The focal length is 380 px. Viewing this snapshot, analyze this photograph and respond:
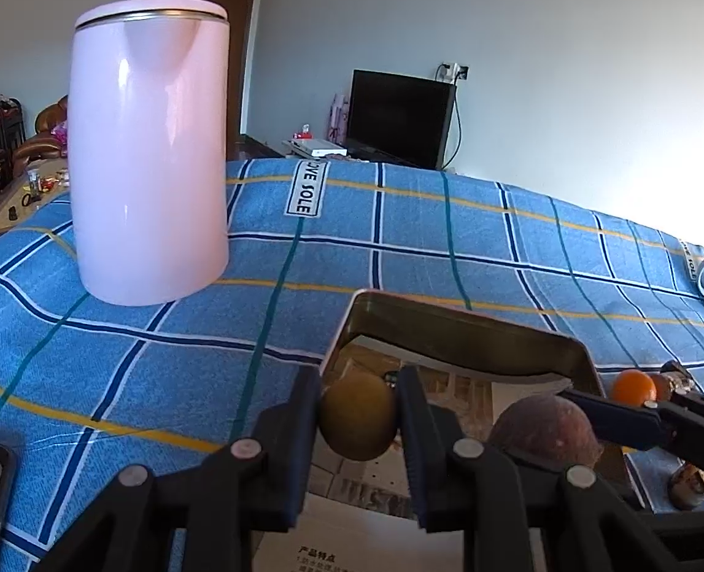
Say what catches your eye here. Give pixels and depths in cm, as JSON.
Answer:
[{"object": "small yellow-brown fruit", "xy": [359, 422], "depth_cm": 10.2}, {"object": "passion fruit", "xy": [542, 430], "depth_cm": 11.3}, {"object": "shallow metal tin", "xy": [465, 332], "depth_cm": 21.9}, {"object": "pink kettle", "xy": [150, 143], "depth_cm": 20.1}]

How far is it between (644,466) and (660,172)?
4.103ft

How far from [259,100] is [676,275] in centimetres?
403.6

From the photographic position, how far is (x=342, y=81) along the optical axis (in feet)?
7.62

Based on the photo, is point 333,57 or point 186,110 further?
point 333,57

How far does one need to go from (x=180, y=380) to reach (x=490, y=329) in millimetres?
183

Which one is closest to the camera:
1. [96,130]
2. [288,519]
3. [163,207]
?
[288,519]

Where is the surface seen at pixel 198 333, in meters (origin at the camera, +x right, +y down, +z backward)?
(-0.100, 0.031, -0.230)

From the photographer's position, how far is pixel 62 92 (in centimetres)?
246.2

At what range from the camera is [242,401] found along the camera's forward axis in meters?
0.19

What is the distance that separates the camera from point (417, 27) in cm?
165.8

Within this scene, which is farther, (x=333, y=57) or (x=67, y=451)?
(x=333, y=57)

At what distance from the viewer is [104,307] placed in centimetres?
23.4

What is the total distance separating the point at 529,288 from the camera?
13.63 inches

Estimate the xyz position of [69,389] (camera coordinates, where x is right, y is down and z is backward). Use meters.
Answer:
(-0.164, 0.060, -0.166)

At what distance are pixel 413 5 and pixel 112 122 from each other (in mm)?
2097

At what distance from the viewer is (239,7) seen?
317.2cm

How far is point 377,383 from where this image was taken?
110mm
